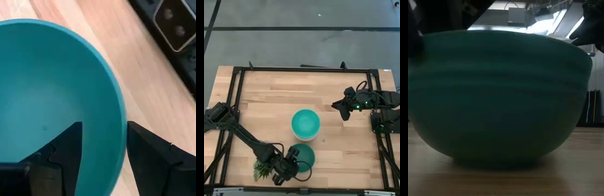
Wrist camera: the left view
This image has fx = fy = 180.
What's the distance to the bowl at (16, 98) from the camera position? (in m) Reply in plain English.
In this image, the depth of the bowl at (16, 98) is roughly 0.162 m.

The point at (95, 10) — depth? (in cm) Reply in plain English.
Along the camera's viewing axis, the point at (95, 10) is 20.0 cm out.

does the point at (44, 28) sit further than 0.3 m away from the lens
No

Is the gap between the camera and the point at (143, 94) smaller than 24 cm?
Yes

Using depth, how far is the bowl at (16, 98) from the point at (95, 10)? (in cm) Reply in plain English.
Taking depth into account, the bowl at (16, 98) and the point at (95, 10) are 13.0 cm apart.

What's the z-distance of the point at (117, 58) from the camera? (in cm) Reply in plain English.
Along the camera's viewing axis, the point at (117, 58) is 18.9 cm out.

